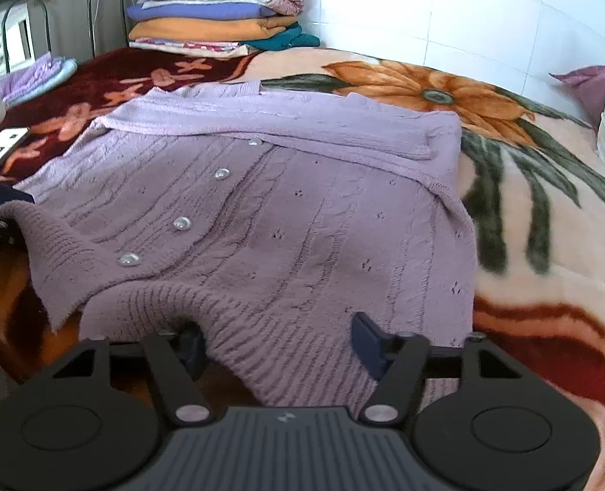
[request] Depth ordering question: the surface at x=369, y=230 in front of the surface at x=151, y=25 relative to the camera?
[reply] Yes
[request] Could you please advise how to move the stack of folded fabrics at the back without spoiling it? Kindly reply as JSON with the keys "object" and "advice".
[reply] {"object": "stack of folded fabrics", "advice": "Support the stack from underneath, keep it level and move it slowly so the folds stay neat."}
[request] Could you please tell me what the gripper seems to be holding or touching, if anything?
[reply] The ribbed hem of a knitted garment
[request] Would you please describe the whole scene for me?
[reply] A pale pinkish-purple knitted cardigan with shiny round buttons is spread out on a blanket with a large floral pattern. A stack of colourful folded fabrics sits at the back, near a white tiled wall. The dark gripper is visible in the foreground, at the lower edge of the cardigan.
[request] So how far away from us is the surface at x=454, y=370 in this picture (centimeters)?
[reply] 8.2 cm
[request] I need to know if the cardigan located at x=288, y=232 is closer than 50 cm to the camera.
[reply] Yes
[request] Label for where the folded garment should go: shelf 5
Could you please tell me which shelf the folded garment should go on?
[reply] Shelf 5
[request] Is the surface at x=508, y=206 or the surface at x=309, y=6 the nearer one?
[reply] The surface at x=508, y=206
